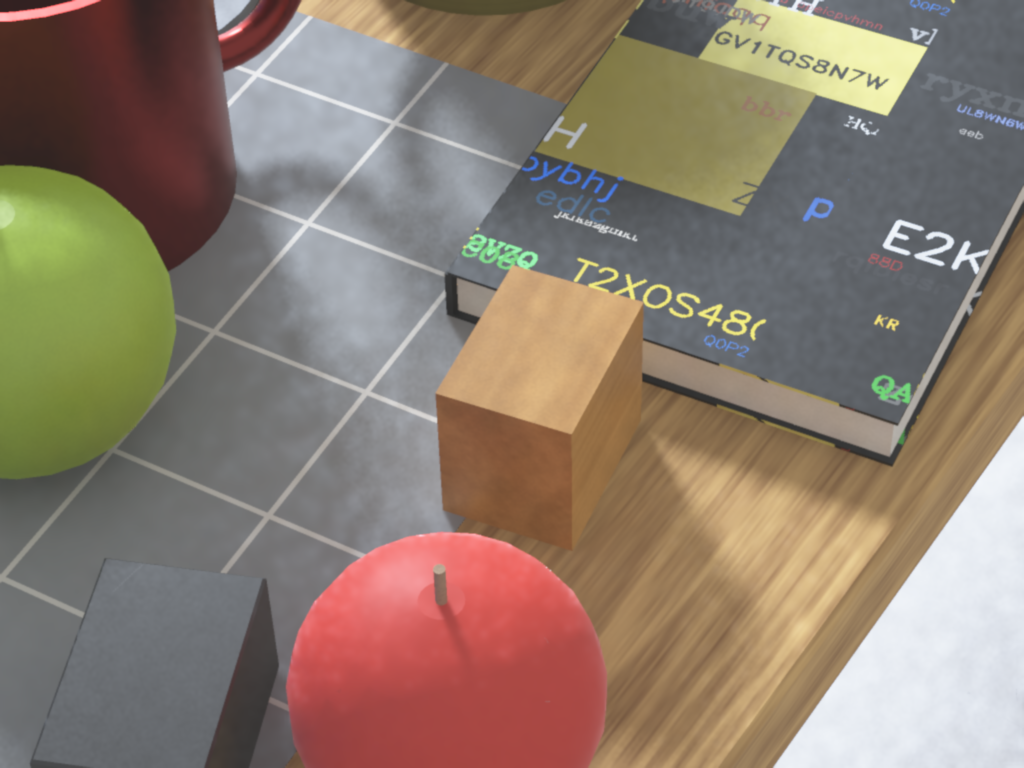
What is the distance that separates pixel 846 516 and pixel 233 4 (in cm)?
25.1

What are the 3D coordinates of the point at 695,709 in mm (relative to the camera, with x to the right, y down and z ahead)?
(41, 73, 571)

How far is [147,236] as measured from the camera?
23.94 inches

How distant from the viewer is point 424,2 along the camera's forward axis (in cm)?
74.1

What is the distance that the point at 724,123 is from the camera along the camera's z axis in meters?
0.68

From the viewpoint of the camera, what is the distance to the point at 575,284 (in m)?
0.60

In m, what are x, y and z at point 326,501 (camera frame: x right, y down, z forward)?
(-0.045, 0.028, 0.615)

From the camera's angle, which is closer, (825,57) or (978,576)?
(825,57)

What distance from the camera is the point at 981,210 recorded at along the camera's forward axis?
25.85 inches

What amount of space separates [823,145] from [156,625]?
0.766 feet

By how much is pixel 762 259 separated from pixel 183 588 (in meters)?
0.18

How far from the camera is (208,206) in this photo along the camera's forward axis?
671 mm

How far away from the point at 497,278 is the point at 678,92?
86 millimetres

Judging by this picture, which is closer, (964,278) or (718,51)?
(964,278)

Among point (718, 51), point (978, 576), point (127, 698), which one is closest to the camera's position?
point (127, 698)

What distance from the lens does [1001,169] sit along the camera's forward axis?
2.188ft

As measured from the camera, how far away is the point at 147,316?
0.59 meters
